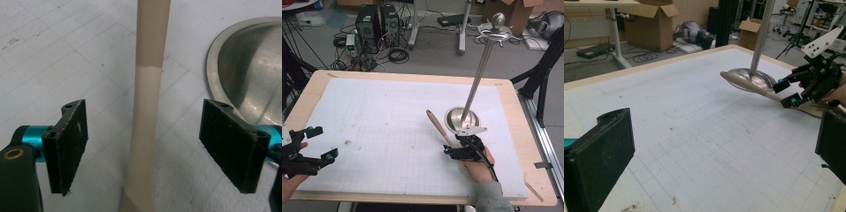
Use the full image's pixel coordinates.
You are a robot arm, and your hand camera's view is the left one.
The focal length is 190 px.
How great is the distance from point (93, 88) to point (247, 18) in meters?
0.155

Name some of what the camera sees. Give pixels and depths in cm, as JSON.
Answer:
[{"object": "wooden handle", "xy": [148, 109], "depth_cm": 12.4}]

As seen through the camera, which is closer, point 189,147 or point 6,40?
point 189,147

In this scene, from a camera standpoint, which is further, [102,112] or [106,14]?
[106,14]

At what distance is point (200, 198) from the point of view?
105 mm

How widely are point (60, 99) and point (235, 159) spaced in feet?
0.356

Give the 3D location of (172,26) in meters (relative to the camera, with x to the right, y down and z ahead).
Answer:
(0.027, -0.071, 0.173)

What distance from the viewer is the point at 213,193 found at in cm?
10.7

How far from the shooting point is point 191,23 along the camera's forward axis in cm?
17.6

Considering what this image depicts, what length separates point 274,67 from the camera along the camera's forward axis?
149 millimetres

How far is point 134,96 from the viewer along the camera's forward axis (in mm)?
129

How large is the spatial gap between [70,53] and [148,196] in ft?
0.390

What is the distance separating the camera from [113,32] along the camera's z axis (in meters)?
0.165

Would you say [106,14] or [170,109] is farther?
[106,14]

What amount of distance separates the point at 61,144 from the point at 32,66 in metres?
0.105

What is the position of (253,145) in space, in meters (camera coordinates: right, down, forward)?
(0.036, 0.013, 0.065)

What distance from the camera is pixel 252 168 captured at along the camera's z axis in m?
0.068

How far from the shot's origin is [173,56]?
0.507 feet
